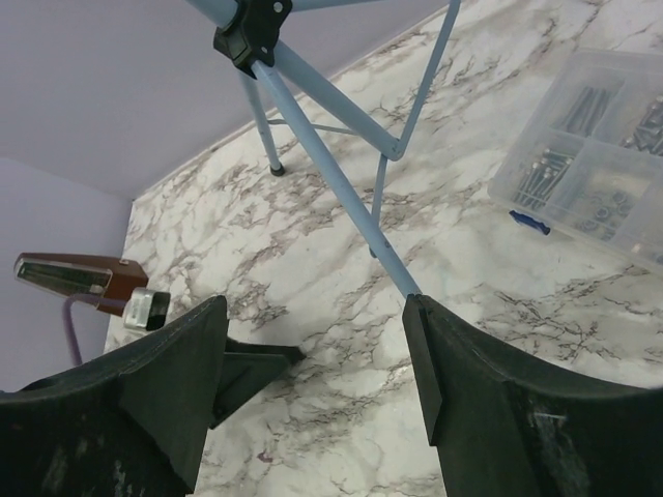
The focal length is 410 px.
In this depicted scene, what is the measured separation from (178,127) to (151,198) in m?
0.223

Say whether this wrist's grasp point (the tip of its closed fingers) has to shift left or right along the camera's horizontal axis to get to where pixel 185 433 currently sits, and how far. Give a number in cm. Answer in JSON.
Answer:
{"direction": "left", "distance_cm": 3.3}

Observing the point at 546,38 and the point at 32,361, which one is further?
the point at 32,361

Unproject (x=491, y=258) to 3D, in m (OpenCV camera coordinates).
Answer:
(0.139, 0.006, 0.359)

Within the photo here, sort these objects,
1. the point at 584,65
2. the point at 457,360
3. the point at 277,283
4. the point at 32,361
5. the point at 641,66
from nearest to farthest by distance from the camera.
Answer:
the point at 457,360 → the point at 641,66 → the point at 584,65 → the point at 277,283 → the point at 32,361

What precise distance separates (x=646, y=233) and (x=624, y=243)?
15mm

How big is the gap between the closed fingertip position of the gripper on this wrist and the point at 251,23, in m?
0.197

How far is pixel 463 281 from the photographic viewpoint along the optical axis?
0.370m

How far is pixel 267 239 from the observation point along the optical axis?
0.576 metres

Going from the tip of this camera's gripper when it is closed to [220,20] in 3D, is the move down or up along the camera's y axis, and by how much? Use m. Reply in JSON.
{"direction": "up", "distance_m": 0.165}

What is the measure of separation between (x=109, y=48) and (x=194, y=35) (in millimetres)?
129

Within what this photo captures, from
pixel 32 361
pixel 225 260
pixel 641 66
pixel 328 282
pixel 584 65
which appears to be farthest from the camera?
pixel 32 361

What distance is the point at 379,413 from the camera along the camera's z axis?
38.9 cm

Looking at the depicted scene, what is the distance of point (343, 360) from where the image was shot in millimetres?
433

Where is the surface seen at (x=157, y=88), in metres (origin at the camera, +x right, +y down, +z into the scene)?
(-0.279, -0.258, 0.636)

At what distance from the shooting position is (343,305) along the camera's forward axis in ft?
1.489

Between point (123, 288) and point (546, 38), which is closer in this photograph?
point (546, 38)

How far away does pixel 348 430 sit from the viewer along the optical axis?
40.6 centimetres

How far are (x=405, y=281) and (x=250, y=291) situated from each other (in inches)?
12.86

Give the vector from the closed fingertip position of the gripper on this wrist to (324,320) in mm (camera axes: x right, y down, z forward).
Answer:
(-6, 60, 317)

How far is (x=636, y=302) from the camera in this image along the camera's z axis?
0.282 m

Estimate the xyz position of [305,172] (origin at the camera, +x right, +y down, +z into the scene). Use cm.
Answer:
(-4.1, -10.9, 56.3)

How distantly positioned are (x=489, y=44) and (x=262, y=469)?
1.747 ft

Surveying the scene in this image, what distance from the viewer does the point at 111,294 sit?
0.746 meters

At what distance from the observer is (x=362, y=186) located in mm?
485

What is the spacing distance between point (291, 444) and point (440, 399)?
39.2 cm

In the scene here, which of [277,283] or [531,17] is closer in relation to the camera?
[531,17]
